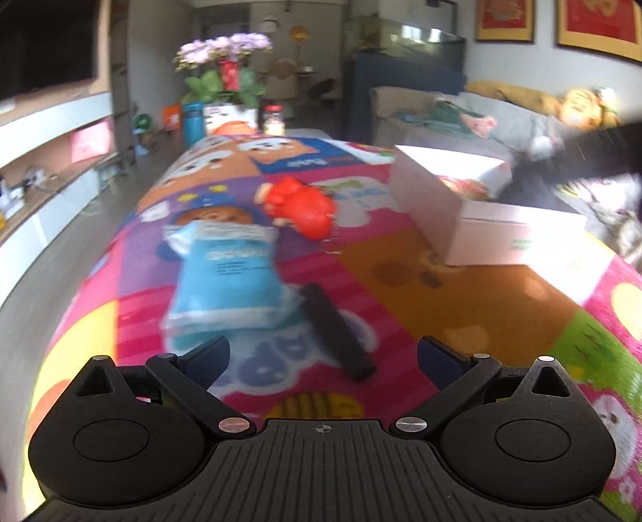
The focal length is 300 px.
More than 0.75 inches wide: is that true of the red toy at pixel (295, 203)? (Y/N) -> Y
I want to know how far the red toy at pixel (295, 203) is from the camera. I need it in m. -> It's roughly 0.271 meters from the lens.
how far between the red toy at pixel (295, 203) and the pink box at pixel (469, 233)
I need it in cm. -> Around 16.0 centimeters.
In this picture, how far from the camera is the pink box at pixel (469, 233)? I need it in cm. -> The camera is 24.5 centimeters from the pink box at pixel (469, 233).
